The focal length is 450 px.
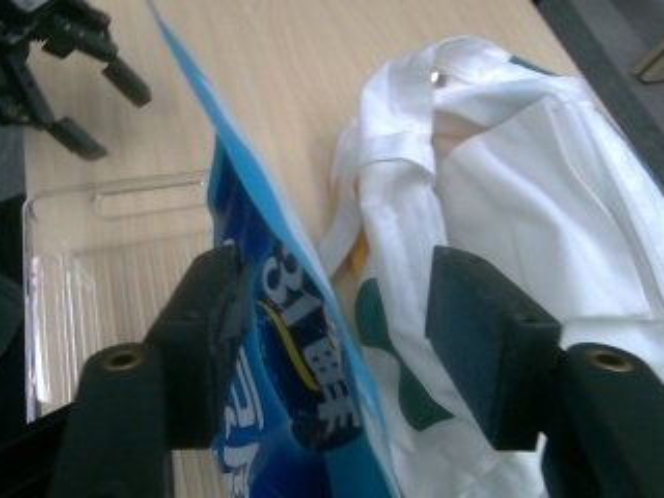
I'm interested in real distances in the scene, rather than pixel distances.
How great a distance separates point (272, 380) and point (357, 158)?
0.18 metres

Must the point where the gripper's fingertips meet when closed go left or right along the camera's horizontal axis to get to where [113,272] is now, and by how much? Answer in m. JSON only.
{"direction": "left", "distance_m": 0.167}

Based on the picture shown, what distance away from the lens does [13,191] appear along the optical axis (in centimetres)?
97.4

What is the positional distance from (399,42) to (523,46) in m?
0.16

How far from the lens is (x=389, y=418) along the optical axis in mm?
313

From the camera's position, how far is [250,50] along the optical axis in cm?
45.8

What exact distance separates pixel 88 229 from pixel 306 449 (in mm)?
288

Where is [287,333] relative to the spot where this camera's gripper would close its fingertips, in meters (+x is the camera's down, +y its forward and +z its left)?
(0.019, 0.025, 0.013)

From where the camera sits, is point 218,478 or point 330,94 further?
point 330,94

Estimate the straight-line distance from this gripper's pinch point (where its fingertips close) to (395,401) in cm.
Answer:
22.8

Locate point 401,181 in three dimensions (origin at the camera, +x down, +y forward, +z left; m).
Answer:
(-0.043, 0.295, -0.044)

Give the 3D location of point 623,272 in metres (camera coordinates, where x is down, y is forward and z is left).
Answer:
(0.015, 0.295, -0.181)

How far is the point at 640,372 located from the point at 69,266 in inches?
13.97

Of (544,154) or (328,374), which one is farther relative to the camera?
(544,154)

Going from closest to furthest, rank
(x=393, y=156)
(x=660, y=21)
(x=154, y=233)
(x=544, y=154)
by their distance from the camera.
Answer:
1. (x=393, y=156)
2. (x=544, y=154)
3. (x=154, y=233)
4. (x=660, y=21)

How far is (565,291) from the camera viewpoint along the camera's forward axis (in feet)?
0.98

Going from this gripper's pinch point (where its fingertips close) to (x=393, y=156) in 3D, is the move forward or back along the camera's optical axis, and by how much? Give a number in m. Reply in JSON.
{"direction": "forward", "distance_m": 0.162}

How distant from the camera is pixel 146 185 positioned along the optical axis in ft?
1.21

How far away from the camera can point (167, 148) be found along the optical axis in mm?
388

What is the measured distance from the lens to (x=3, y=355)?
0.37m

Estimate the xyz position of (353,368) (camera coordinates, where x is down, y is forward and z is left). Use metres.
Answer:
(0.031, 0.117, -0.005)

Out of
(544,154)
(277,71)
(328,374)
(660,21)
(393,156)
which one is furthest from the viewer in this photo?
(660,21)

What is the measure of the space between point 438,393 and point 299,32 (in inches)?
15.56

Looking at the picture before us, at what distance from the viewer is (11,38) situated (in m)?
0.28

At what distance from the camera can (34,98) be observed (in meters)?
0.29

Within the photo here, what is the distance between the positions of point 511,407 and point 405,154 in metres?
0.22

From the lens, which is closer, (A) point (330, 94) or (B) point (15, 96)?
(B) point (15, 96)
